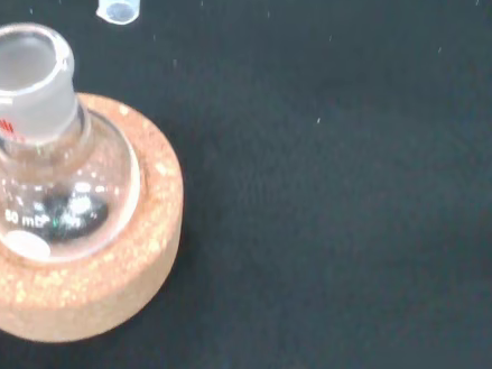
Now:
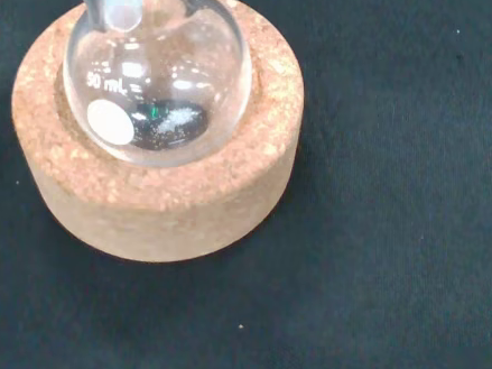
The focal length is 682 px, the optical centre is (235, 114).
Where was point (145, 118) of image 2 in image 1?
[49, 230]
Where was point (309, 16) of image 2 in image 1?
[195, 109]
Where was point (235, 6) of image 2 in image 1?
[127, 113]
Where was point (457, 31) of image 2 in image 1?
[317, 123]
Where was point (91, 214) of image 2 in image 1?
[1, 309]
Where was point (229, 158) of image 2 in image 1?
[119, 255]
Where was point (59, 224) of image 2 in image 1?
out of view
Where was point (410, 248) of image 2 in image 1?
[271, 318]
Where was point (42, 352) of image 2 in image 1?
out of view
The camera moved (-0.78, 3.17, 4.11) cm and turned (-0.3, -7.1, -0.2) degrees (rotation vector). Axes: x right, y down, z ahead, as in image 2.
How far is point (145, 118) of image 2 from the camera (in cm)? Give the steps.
Same point in image 1: (49, 230)
Lens distortion: small
Without the rotation = (49, 230) rotated by (0.3, 7.1, 0.2) degrees = (137, 223)
Disparity in y = 223 - 118 = 105 px
Pixels from centre = 223 - 114 = 109 px
Depth = (focal length * move down - pixels from centre * move ahead) / disparity = (682 * 3.17 - 109 * 4.11) / 105 = (2161.94 - 447.99) / 105 = 1713.95 / 105 = 16.3 cm
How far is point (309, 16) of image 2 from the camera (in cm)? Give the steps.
Same point in image 1: (195, 109)
Lens distortion: small
Without the rotation = (195, 109) rotated by (0.3, 7.1, 0.2) degrees = (280, 105)
Disparity in y = 105 - 16 = 89 px
Pixels from centre = 105 - 114 = -9 px
Depth = (focal length * move down - pixels from centre * move ahead) / disparity = (682 * 3.17 - (-9) * 4.11) / 89 = (2161.94 - (-36.99)) / 89 = 2198.93 / 89 = 24.7 cm
